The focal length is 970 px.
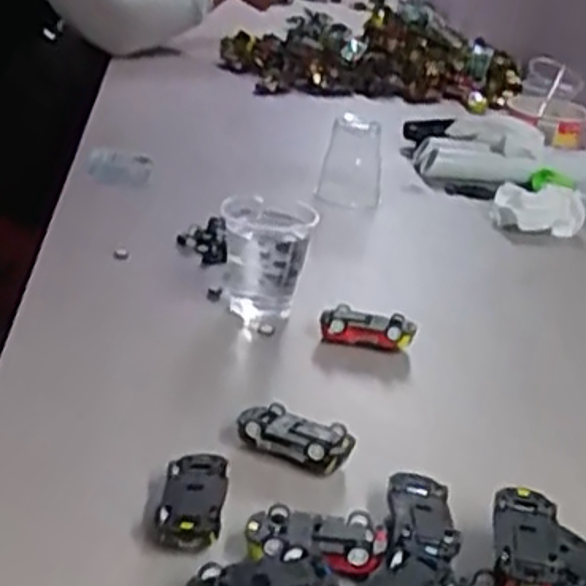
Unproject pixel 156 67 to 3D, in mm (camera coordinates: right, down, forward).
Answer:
(-180, -299, 1308)

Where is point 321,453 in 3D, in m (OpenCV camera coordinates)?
(0.015, 0.084, 0.510)

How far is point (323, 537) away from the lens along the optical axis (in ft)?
1.465

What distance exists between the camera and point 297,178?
0.998m

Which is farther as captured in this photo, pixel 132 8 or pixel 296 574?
pixel 132 8

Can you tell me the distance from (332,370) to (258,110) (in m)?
0.637

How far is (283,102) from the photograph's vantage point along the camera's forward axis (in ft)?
3.956

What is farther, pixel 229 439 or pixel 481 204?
pixel 481 204

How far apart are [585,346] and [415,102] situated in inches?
24.53

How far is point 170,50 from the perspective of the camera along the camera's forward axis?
53.19 inches

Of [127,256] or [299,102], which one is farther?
[299,102]

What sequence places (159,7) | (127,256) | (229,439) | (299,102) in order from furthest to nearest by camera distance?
(159,7), (299,102), (127,256), (229,439)

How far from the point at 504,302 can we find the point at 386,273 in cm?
9.8

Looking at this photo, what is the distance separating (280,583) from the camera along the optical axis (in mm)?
416

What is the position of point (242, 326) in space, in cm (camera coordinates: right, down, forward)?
(-3.4, 2.3, 66.6)

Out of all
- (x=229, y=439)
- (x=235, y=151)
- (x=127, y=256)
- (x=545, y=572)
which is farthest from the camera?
(x=235, y=151)

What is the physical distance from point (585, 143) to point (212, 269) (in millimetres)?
523

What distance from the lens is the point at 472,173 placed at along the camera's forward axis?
982mm

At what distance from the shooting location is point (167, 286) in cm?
73.5

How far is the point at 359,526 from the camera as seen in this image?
45.3 cm

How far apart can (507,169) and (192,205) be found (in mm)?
333

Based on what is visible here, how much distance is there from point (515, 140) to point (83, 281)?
0.476 meters

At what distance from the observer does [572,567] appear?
0.436 m
